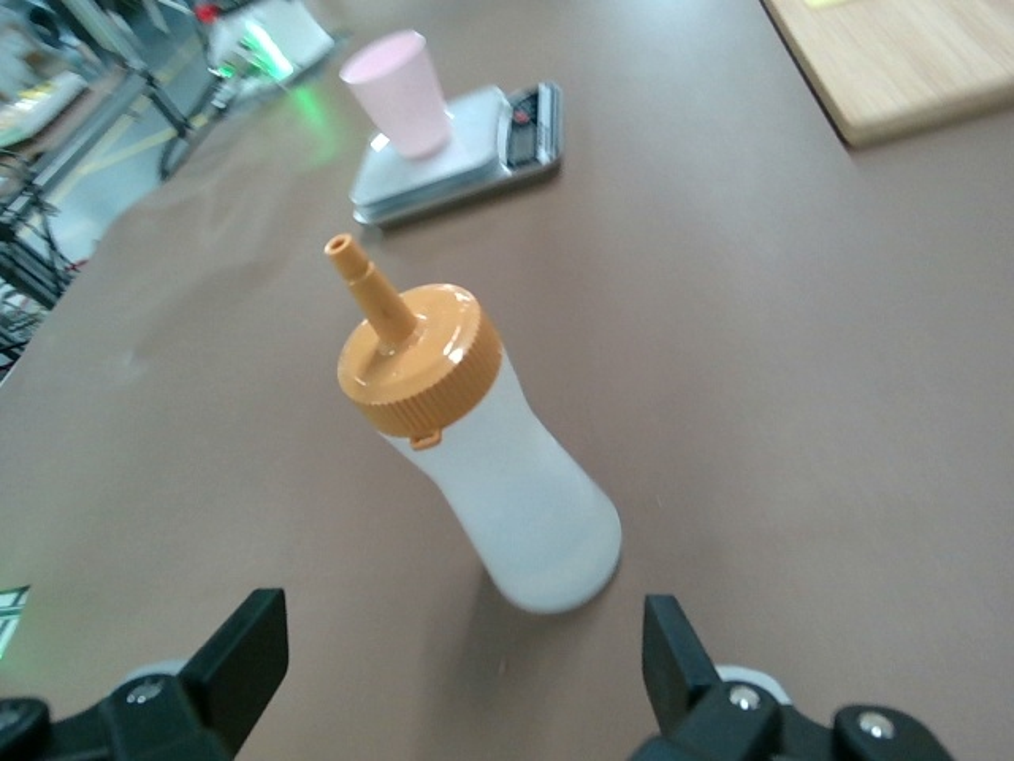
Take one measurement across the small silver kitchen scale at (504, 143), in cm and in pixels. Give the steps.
Actual size ~ 20.4 cm
Endpoints: (353, 183), (562, 118)
Size in the image = sqrt((562 - 353)**2 + (183 - 118)**2) = 219 px
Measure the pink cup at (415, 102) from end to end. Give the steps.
Actual size ~ 10.7 cm
Endpoints: (372, 43), (445, 143)
Size in the image = sqrt((445 - 372)**2 + (143 - 43)**2) = 124 px
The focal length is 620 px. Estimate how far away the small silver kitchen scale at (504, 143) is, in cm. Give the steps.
Distance = focal length * actual size / size in the image = 620 * 20.4 / 219 = 57.8 cm
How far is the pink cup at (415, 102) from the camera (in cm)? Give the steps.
Distance = focal length * actual size / size in the image = 620 * 10.7 / 124 = 53.5 cm
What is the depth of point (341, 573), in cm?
34.8
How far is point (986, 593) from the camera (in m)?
0.230
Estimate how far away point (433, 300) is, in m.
0.200
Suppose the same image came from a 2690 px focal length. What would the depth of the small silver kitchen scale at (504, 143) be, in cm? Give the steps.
Distance = focal length * actual size / size in the image = 2690 * 20.4 / 219 = 250.6 cm
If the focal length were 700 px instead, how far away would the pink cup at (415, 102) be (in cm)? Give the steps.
Distance = focal length * actual size / size in the image = 700 * 10.7 / 124 = 60.4 cm
